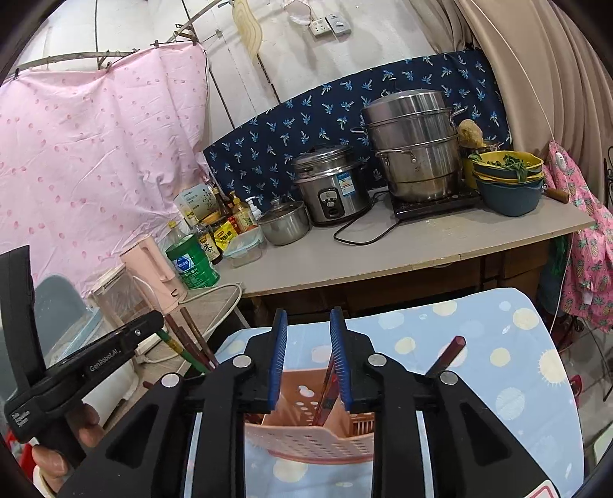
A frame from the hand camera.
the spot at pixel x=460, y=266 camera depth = 55.8 centimetres.
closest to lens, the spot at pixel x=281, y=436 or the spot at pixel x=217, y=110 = The spot at pixel x=281, y=436.
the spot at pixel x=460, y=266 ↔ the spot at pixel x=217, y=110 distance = 132.5 centimetres.
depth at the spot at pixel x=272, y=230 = 84.1 centimetres.
